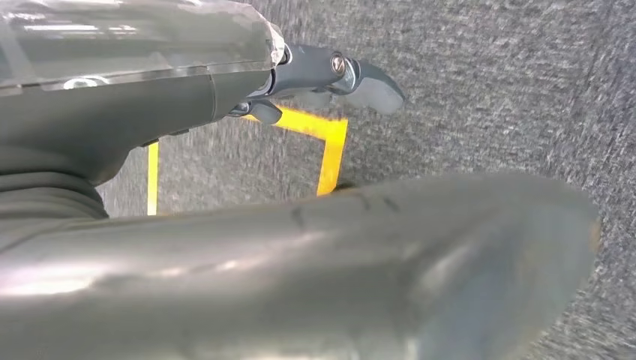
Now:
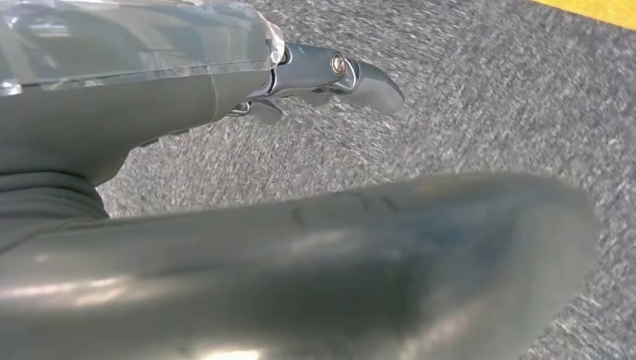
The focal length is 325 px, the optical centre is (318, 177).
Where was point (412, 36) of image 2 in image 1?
out of view
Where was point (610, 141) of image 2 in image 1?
out of view
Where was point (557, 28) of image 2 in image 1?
out of view
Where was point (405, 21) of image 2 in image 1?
out of view
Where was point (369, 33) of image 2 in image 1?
out of view
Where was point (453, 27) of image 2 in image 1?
out of view
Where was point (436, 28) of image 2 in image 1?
out of view
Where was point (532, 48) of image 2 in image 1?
out of view
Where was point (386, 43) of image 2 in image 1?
out of view
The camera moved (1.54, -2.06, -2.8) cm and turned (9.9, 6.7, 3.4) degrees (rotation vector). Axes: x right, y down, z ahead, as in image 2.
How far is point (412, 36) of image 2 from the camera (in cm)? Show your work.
Match in image 1: out of view, so can't triangulate
Estimated depth ≈ 50.2 cm
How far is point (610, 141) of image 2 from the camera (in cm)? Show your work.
Match in image 1: out of view, so can't triangulate
Estimated depth ≈ 43.8 cm
